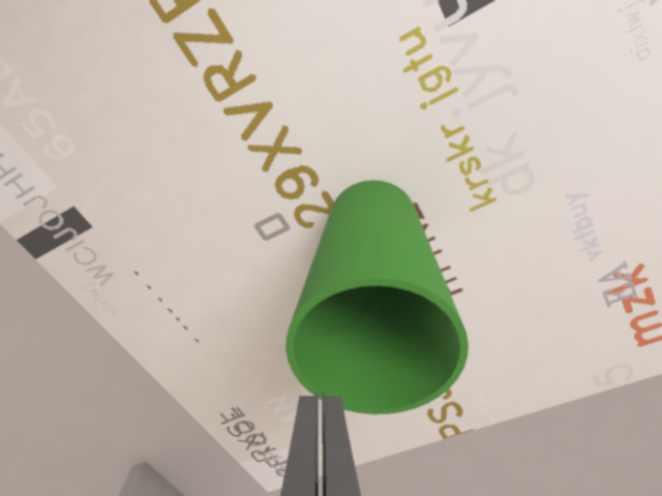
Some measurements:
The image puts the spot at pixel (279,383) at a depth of 0.345 metres.
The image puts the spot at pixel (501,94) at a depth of 0.236 metres.
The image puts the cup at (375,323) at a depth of 0.240 metres.
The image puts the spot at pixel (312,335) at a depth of 0.213 metres.
